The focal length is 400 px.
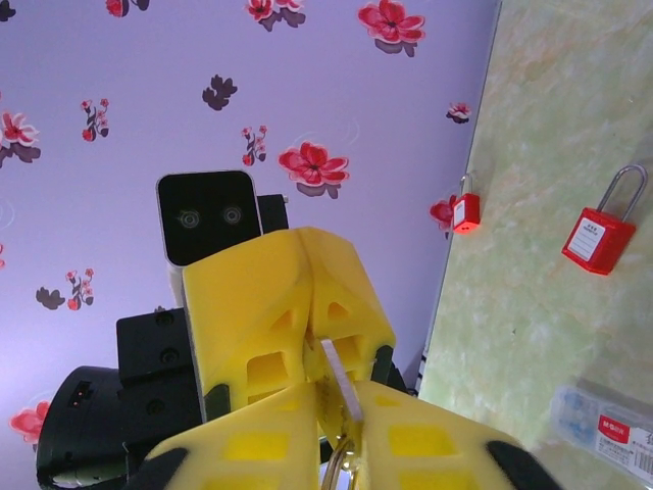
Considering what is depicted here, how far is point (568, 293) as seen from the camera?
1.186 feet

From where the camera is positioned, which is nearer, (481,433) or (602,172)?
(481,433)

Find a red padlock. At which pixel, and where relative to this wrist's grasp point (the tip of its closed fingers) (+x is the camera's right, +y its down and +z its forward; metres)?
(596, 239), offset (0.215, -0.042, 0.227)

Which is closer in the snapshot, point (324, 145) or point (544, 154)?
point (544, 154)

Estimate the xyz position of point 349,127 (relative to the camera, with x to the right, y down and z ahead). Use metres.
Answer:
(0.034, -0.200, 0.671)

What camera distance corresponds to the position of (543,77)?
462mm

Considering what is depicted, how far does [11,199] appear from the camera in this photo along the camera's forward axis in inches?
23.56

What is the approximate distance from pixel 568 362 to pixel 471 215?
0.241 m

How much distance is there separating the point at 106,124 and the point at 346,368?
658 millimetres

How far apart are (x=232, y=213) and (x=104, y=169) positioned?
1.801ft

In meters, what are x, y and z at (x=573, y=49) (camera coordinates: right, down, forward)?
(0.260, -0.209, 0.418)

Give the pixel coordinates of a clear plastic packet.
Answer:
(608, 424)

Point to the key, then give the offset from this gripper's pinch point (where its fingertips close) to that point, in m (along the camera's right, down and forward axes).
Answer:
[341, 380], offset (0.001, -0.009, -0.012)

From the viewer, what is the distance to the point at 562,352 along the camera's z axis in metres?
0.355

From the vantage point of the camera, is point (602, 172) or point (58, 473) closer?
point (58, 473)

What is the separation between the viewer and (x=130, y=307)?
0.638m

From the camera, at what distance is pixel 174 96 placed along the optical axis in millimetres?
625

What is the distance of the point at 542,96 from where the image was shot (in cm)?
45.7

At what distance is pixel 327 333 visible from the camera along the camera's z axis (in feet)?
0.300

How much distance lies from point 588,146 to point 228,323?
0.407 meters
